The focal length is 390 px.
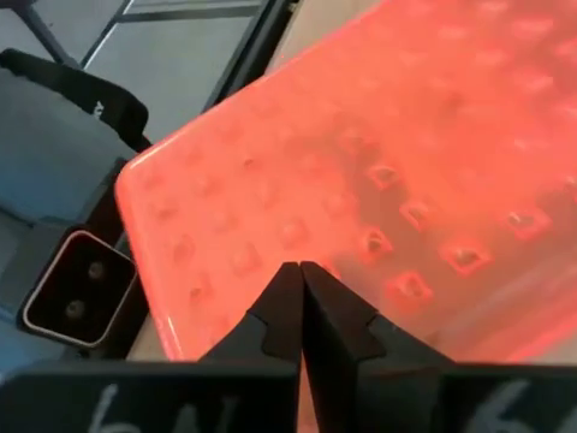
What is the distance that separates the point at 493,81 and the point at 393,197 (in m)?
0.058

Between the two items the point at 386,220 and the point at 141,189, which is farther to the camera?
the point at 141,189

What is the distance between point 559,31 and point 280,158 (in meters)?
0.111

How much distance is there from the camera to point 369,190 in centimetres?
14.4

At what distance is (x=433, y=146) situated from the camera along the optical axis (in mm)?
145

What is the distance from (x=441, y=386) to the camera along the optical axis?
3.8 centimetres

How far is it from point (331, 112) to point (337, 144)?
0.052ft

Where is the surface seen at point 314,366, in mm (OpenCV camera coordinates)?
(5, 32, 85)

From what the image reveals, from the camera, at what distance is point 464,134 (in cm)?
14.4

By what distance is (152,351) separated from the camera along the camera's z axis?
0.486 ft

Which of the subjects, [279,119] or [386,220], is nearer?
[386,220]

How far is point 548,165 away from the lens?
133mm

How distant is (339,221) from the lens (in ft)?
0.471

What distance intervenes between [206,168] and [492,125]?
0.111m

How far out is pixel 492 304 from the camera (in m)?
0.123

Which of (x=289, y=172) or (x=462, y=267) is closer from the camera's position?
(x=462, y=267)

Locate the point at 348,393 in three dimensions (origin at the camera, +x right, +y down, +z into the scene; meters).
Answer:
(0.010, 0.029, 0.064)

